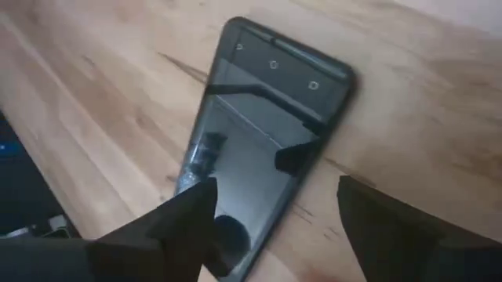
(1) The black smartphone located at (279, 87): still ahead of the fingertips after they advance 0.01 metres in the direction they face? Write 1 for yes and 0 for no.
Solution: 1
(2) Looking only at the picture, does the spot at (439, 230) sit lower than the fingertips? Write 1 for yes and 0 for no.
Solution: 1
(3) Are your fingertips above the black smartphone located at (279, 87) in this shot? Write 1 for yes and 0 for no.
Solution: 0
